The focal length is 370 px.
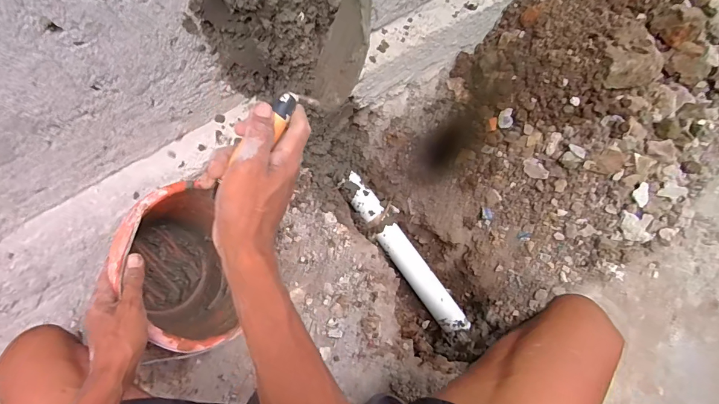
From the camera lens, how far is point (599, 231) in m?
0.747

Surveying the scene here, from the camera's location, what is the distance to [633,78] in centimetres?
74.6

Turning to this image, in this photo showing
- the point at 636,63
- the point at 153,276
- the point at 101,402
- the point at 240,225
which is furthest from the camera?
the point at 636,63

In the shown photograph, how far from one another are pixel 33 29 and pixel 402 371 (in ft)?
2.400

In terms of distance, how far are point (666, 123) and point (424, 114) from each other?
51.7 cm

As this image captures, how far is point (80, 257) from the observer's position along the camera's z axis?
637mm

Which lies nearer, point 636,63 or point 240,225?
point 240,225

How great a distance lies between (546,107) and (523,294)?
0.388 metres

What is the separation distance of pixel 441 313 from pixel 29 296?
77.7 centimetres

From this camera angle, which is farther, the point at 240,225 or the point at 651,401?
the point at 651,401

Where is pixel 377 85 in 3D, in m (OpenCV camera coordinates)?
(0.035, -0.231, 0.738)

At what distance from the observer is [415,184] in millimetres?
840

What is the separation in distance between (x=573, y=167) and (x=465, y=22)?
0.361 meters

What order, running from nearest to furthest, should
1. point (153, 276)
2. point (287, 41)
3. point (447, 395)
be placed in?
point (447, 395), point (287, 41), point (153, 276)

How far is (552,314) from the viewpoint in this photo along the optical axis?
1.532 ft

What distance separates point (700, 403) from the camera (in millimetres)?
666

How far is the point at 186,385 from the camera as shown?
0.686 meters

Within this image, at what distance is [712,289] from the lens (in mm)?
728

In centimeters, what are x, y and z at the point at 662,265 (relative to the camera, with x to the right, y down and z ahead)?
(60.5, 12.7, 73.9)

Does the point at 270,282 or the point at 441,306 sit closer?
the point at 270,282

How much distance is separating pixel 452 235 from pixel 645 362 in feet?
1.362

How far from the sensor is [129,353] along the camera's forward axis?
414 mm

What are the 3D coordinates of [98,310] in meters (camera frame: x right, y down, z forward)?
(-0.302, 0.125, 0.427)
